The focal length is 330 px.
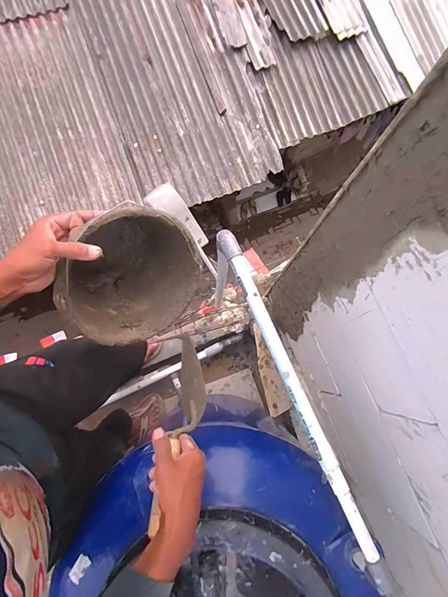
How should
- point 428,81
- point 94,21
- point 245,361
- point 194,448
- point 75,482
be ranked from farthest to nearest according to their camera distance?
1. point 94,21
2. point 245,361
3. point 75,482
4. point 194,448
5. point 428,81

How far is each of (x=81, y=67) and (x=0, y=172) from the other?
0.894 m

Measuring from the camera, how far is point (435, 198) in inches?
14.40

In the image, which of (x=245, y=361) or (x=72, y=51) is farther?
(x=72, y=51)

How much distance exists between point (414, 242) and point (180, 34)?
254.7 cm

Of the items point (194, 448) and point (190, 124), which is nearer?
point (194, 448)

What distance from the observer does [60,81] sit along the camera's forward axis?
2222mm

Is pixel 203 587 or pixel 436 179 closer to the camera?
pixel 436 179

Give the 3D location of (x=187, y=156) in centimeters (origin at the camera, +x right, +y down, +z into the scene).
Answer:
(-24.8, -96.5, 223.2)

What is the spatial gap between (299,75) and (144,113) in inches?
45.33

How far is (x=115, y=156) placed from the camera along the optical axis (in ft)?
7.185

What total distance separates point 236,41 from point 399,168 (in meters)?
2.435

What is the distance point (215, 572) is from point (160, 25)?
2.873 metres

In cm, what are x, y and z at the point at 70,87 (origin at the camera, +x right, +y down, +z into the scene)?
(-104.4, -144.1, 223.5)

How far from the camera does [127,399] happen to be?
4.718ft

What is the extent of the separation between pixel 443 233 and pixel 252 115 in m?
2.223

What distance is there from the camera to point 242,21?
7.318ft

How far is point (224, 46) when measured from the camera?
88.74 inches

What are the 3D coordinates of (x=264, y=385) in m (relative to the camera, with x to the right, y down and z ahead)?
(0.142, 0.303, 1.147)

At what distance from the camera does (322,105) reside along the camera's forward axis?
7.790 ft

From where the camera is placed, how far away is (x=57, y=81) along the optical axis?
2225mm

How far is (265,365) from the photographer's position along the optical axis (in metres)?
1.168

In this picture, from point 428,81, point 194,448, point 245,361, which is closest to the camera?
point 428,81
